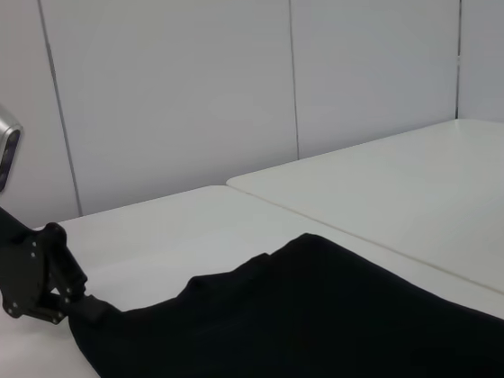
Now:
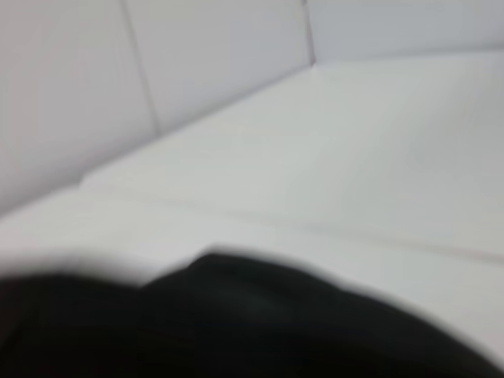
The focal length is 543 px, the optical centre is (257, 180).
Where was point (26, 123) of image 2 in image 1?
[198, 111]
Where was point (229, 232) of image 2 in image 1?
[353, 241]
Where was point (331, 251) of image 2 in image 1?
[445, 279]
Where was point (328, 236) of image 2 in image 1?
[445, 265]
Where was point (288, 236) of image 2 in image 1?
[407, 256]
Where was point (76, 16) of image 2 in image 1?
[258, 28]
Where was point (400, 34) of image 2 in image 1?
out of view
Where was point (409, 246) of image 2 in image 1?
out of view
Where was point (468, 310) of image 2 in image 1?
out of view
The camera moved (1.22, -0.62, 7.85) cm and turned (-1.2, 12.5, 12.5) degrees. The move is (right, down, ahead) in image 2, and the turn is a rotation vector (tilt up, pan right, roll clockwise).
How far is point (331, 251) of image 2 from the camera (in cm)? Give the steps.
In image 1: (445, 279)
Lens distortion: small
Without the rotation = (445, 279) rotated by (1.2, -12.5, -12.5) degrees = (335, 234)
Disparity in y = 234 − 251 = -17 px
Pixels from centre = 234 − 180 = 54 px
Depth = (focal length × move down − pixels from centre × move ahead) / disparity = (543 × (-0.62) − 54 × 7.85) / (-17) = (-336.66 − 423.9) / (-17) = -760.56 / (-17) = 44.7 cm
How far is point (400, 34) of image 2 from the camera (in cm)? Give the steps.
In image 1: out of view, so can't triangulate
Depth by eye ≈ 100.7 cm
